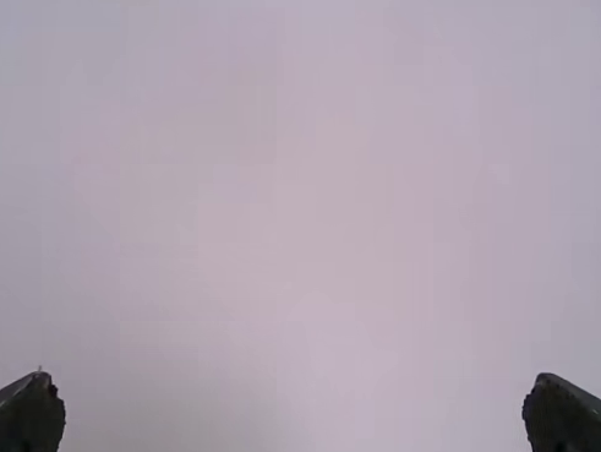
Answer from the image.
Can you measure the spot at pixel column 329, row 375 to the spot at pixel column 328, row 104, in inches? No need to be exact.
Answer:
6 inches.
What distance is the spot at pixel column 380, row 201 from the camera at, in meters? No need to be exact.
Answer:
0.28 meters.
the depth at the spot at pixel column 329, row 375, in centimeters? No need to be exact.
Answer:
24 centimeters.
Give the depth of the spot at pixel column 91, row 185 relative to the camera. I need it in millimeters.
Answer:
246 millimeters.
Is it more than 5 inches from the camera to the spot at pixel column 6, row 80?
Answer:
Yep.
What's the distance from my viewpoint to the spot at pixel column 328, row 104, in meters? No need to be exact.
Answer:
0.29 meters.
